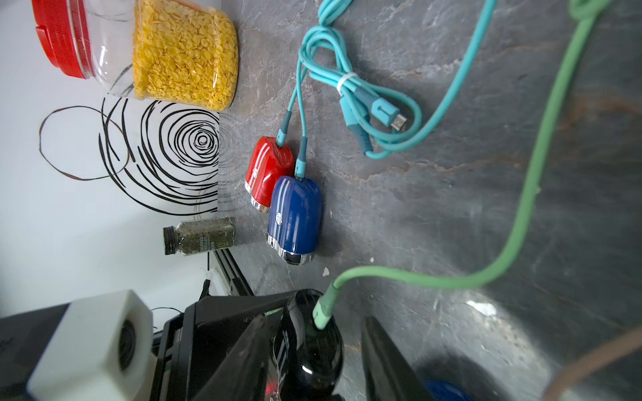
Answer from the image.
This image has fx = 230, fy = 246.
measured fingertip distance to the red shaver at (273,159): 15.1 cm
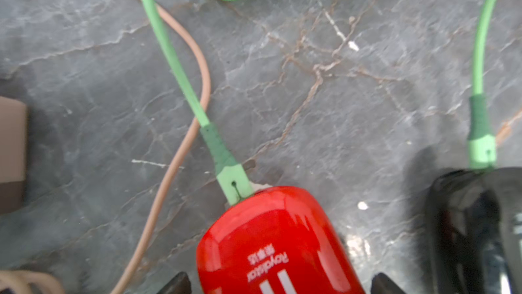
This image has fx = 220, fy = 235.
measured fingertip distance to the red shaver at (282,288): 2.5 cm
